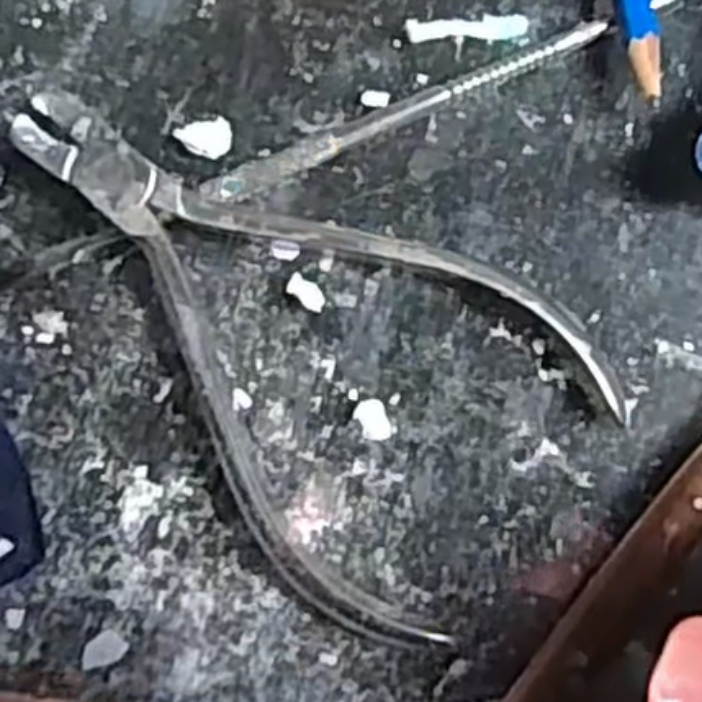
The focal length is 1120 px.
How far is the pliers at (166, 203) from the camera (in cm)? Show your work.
Opposite edges: (30, 98), (448, 648)
Physical size across the line of sight ~ 12.7 cm
Size in pixels = sqrt((448 - 30)**2 + (648 - 98)**2) = 691 px
Distance = focal length * physical size / size in pixels = 1120 * 12.7 / 691 = 20.6 cm
